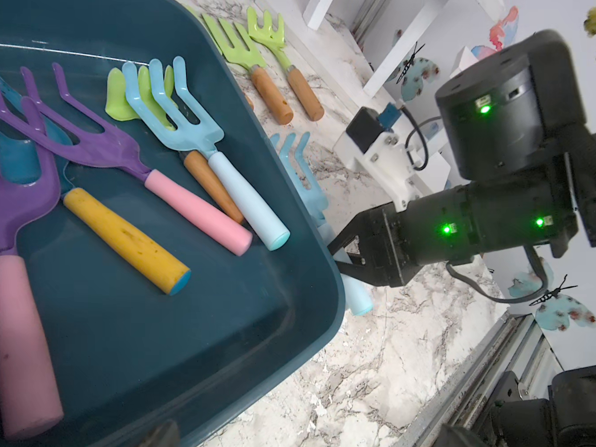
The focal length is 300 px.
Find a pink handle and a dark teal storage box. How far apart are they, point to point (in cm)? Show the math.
Pink handle: pixel (30, 404), depth ≈ 16.4 cm
Dark teal storage box: pixel (155, 357), depth ≈ 22.5 cm
Offset in the image plane ≈ 3.9 cm
Depth offset = 22.5 − 16.4 = 6.1 cm
Total distance = √(offset in the image plane² + depth offset²) = √(3.9² + 6.1²) = 7.2 cm
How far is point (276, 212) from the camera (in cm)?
29.4
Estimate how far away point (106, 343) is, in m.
0.212
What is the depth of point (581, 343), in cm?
58.1
